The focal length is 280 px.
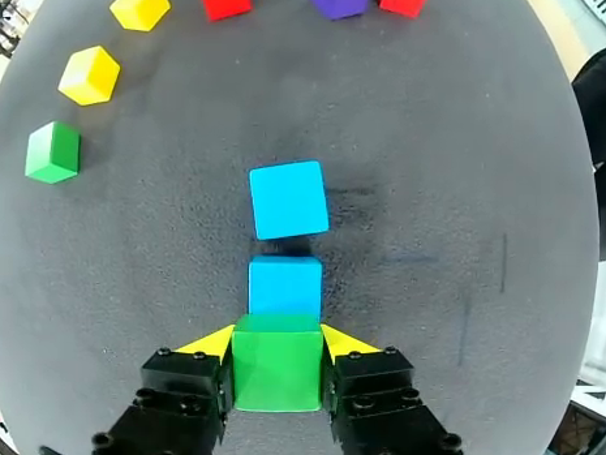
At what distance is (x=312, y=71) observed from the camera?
0.147 metres

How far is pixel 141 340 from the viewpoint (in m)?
0.132

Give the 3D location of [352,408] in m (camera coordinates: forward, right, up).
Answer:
(0.060, 0.014, -0.047)

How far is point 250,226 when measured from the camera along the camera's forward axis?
0.140 m

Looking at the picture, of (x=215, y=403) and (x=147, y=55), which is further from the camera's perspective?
(x=147, y=55)

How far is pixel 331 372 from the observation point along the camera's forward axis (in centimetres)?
7.4

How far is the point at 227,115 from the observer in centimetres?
14.3

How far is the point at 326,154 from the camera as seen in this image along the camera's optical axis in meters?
0.144

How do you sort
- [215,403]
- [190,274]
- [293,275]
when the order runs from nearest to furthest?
[215,403]
[293,275]
[190,274]

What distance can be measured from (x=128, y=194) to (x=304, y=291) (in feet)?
0.377

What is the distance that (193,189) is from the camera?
13.9cm

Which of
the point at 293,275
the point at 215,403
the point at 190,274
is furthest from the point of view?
the point at 190,274

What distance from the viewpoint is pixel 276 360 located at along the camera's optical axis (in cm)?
7.8

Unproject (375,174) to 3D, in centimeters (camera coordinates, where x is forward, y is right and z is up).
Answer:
(14.4, 4.0, 2.9)

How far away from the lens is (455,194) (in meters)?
0.145

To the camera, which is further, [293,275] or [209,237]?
[209,237]

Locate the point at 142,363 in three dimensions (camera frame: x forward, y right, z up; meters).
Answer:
(0.131, -0.096, -0.082)

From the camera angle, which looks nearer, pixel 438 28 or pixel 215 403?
pixel 215 403

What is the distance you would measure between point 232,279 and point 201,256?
0.068 ft

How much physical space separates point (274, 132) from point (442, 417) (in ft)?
0.697

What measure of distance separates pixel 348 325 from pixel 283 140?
0.344 ft

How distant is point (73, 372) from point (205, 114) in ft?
0.673

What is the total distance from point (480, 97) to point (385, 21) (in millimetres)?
87
